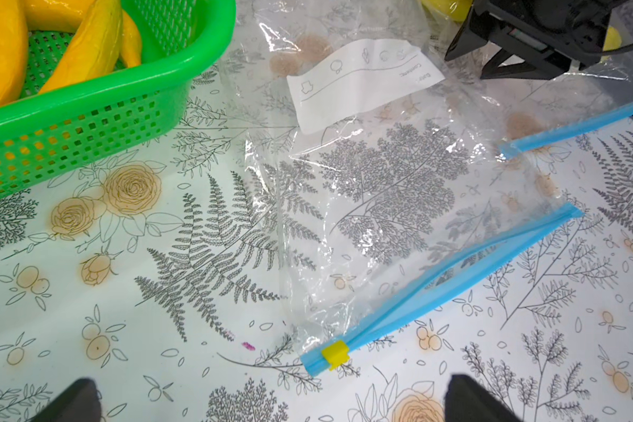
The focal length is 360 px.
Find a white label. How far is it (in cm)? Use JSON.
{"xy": [373, 71], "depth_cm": 27.2}
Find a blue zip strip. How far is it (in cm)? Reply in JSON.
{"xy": [401, 311], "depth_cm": 24.5}
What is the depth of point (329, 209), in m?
0.28
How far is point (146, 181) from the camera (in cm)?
26.1
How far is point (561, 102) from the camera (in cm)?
37.7
